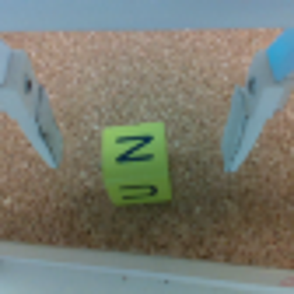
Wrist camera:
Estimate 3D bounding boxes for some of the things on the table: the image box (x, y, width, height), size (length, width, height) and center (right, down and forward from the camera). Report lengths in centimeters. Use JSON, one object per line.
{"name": "yellow-green letter cube", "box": [102, 122, 70, 84], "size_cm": [3.6, 3.6, 3.4], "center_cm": [-0.5, 1.1, 21.4]}

